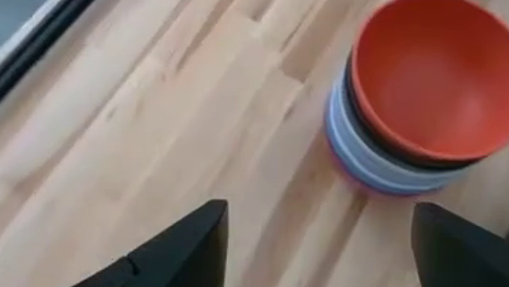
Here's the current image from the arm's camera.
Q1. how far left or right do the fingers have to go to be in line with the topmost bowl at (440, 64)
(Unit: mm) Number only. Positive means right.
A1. 131

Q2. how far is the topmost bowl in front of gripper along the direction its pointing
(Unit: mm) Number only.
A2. 329

